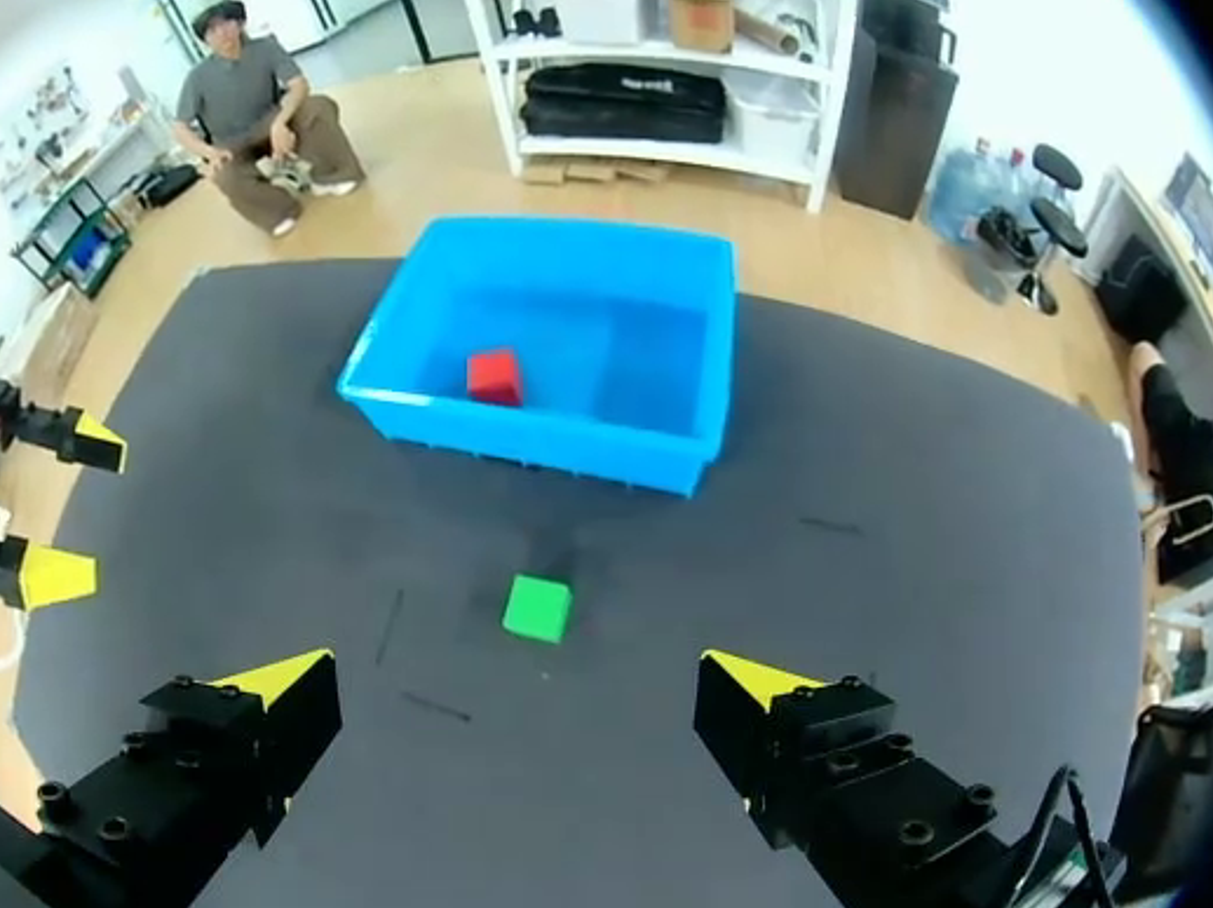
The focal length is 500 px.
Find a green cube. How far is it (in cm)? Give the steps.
Position in the image: (538, 611)
Endpoints: (508, 603), (566, 614)
Size in pixels = √((566 − 508)² + (614 − 603)²) = 59 px
Actual size ≈ 3.1 cm
Distance = focal length × actual size / size in pixels = 500 × 3.1 / 59 = 26.3 cm
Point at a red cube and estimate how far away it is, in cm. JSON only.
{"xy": [491, 369], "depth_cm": 32.1}
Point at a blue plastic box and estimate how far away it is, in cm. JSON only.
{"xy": [611, 310], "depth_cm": 36.1}
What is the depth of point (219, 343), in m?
0.437
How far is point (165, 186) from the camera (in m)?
2.392
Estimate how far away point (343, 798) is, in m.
0.256
